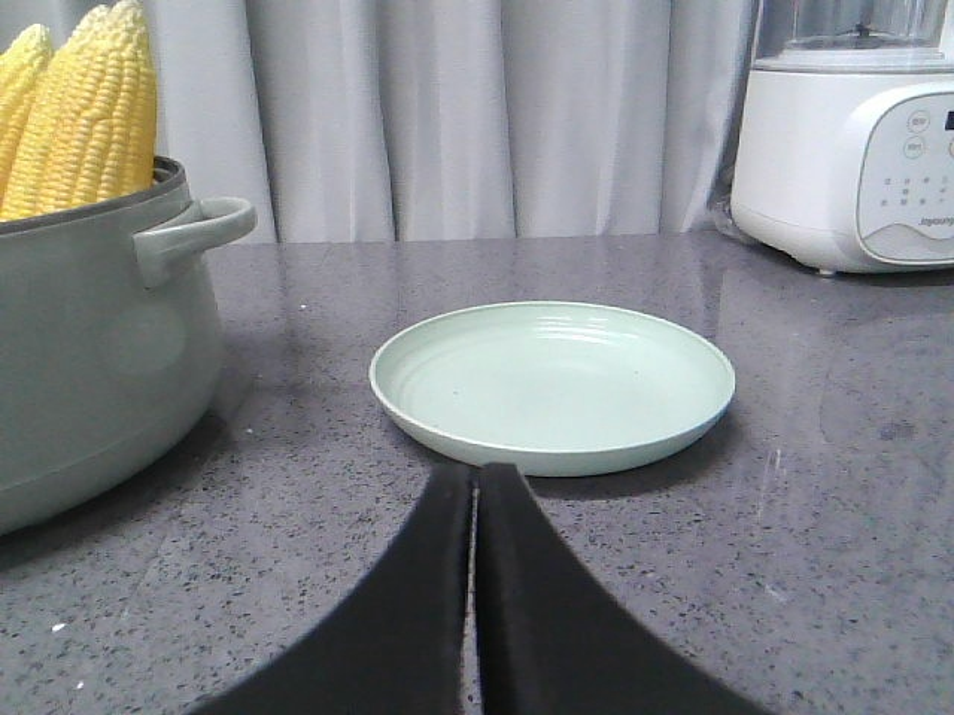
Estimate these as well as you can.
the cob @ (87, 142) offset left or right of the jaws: left: 7 inches
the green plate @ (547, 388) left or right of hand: right
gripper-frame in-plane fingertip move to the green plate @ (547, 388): right: 2 inches, then down: 4 inches
